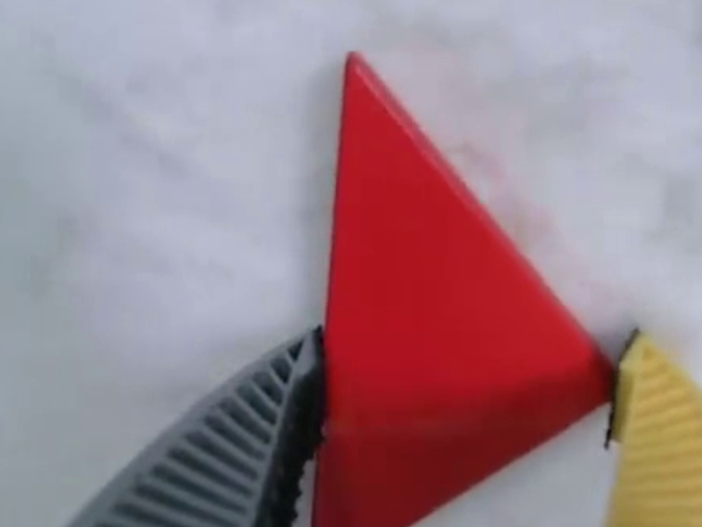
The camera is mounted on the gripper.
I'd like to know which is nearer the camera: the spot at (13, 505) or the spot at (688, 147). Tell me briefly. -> The closer one is the spot at (688, 147).
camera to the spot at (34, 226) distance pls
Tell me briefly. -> Depth: 0.134 m.
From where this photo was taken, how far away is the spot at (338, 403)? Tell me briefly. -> Approximately 0.123 m.
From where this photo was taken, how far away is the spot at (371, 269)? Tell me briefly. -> About 0.114 m from the camera.
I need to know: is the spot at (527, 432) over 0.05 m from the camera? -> Yes.
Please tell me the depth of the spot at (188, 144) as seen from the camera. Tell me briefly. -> The spot at (188, 144) sits about 0.120 m away.
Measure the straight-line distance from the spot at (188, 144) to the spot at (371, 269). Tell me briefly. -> I'd say 0.037 m.
